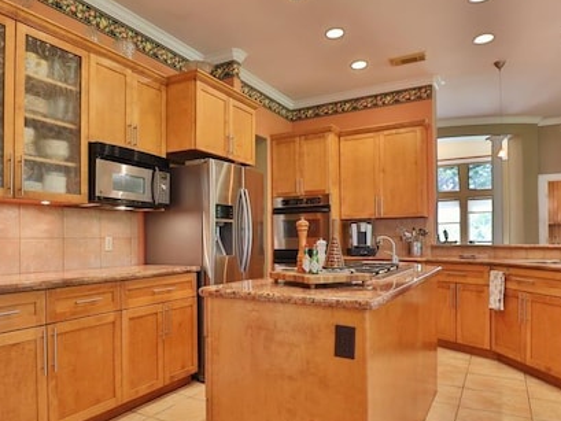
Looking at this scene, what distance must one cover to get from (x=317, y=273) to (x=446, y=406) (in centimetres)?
173

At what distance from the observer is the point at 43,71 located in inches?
95.6

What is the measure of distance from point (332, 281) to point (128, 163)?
1.77m

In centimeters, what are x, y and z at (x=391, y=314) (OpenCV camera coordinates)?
(46, 45, 190)

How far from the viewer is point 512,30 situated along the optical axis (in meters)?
4.26

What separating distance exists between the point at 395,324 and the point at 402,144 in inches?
141

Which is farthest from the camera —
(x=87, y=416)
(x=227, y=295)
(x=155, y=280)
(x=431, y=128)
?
(x=431, y=128)

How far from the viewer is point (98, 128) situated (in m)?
2.73

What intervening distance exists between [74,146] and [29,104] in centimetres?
36

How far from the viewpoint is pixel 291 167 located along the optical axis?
17.8ft

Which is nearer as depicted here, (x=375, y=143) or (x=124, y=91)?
(x=124, y=91)

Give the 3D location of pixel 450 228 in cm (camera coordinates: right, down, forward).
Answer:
(313, 35, 858)

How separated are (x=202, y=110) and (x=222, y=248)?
1121 mm

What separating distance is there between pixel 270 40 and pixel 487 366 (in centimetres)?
349

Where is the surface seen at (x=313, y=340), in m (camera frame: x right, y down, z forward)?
(0.12, 0.51, 1.68)

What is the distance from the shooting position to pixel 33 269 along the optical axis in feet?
8.24

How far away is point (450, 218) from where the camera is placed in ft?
28.1

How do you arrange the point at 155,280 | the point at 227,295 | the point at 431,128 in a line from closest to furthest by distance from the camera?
the point at 227,295
the point at 155,280
the point at 431,128

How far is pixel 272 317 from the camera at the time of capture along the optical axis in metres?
1.76

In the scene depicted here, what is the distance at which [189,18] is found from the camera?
355 cm

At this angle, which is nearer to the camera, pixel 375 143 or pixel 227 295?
pixel 227 295

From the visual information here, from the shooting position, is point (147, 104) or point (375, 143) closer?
point (147, 104)

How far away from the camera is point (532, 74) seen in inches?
219
